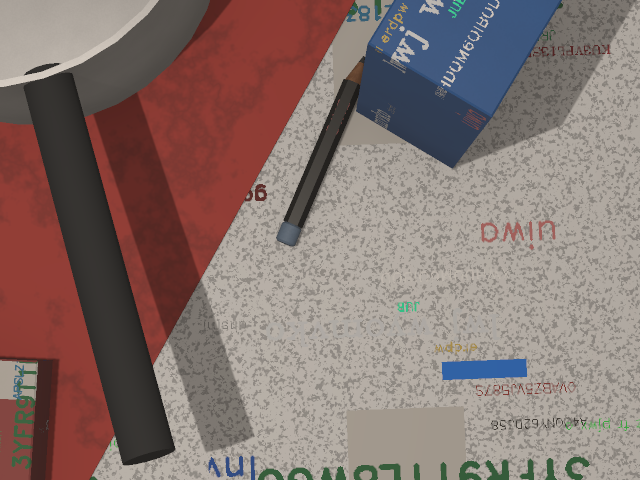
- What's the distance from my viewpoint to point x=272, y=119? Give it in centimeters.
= 70
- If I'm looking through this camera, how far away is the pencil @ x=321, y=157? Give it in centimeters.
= 69
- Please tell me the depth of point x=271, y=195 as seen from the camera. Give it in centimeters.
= 70
